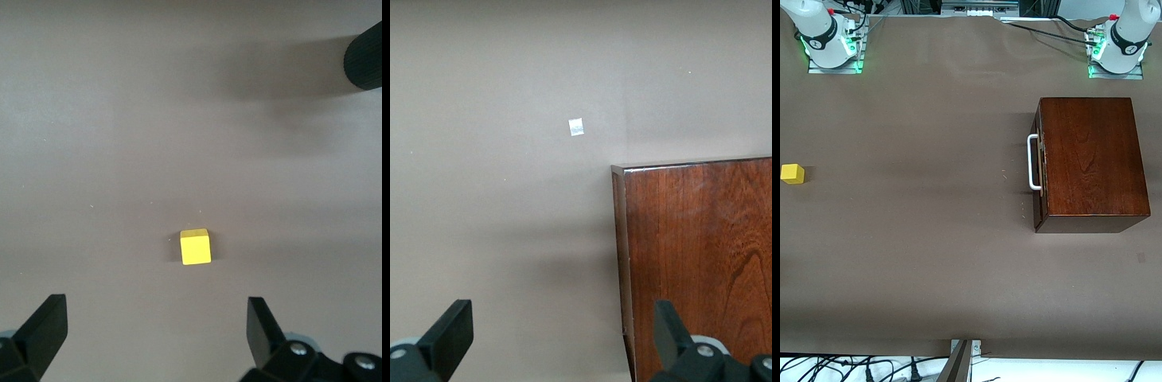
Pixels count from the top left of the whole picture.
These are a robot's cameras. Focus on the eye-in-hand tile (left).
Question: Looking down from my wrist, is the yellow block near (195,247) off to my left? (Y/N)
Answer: N

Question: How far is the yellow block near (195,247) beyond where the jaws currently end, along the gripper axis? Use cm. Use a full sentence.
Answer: The axial distance from the jaws to the yellow block near (195,247) is 35.7 cm.

